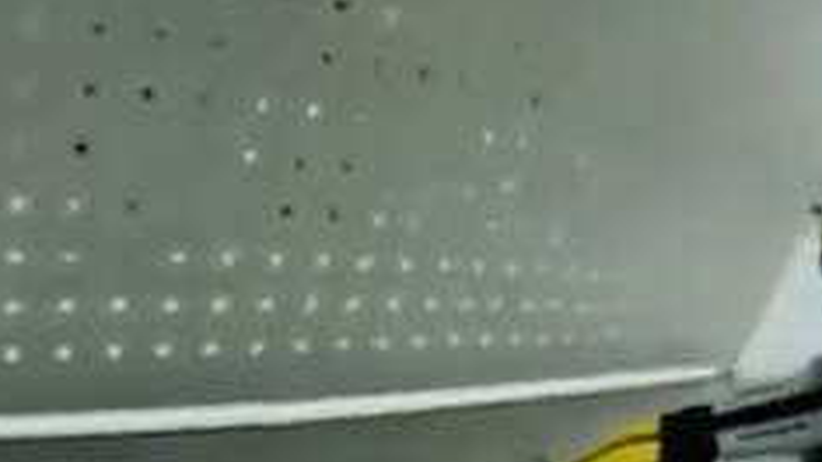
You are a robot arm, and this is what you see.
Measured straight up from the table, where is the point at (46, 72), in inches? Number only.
7.3
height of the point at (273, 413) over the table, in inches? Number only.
0.0
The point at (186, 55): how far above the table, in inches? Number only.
7.8
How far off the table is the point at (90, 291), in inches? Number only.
3.3
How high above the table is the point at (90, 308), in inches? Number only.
2.9
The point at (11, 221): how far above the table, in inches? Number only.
4.7
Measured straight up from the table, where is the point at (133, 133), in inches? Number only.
6.4
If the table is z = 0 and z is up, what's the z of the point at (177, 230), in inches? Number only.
4.6
